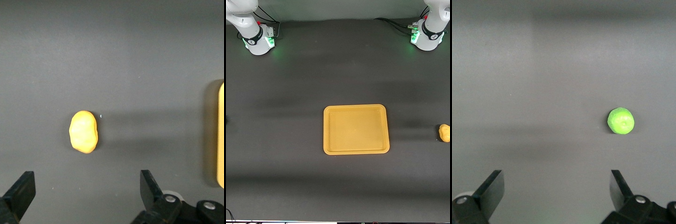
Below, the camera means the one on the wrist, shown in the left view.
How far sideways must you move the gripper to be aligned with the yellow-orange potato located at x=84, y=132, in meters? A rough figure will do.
Left: 0.02 m
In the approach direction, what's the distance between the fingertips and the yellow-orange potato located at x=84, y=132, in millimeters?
211 mm
